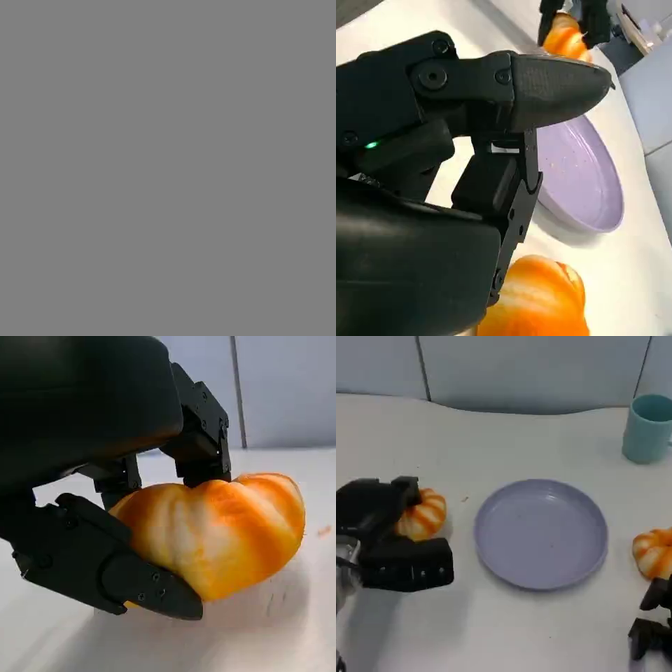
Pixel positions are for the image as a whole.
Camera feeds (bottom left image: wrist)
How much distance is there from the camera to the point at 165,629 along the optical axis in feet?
0.517

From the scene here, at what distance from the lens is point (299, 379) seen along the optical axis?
1.057 feet

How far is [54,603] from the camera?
7.95 inches

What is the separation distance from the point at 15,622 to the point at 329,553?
218 mm

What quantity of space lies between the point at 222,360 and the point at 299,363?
9.3 centimetres

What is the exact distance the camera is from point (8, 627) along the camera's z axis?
190 mm

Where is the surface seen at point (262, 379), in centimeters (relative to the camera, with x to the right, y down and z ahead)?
(11.9, -15.8, 33.9)

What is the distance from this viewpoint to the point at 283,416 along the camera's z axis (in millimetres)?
350

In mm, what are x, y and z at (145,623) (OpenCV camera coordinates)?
(-13, 72, 166)

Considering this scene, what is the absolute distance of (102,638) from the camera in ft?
0.536

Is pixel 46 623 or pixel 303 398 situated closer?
pixel 46 623

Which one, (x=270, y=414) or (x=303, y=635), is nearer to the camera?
(x=303, y=635)

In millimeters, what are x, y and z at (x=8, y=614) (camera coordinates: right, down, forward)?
(-113, 79, 202)

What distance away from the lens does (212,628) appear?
0.492 ft

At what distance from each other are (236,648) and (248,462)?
0.815 feet

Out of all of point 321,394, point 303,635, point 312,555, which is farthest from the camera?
point 321,394

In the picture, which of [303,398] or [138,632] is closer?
[138,632]

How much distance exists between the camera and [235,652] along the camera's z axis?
0.438 ft

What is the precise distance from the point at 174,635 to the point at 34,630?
0.311 feet

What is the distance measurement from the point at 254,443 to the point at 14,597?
333 mm

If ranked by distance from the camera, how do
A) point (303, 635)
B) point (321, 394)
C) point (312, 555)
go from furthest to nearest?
point (321, 394)
point (312, 555)
point (303, 635)

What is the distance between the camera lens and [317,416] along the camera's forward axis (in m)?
0.333
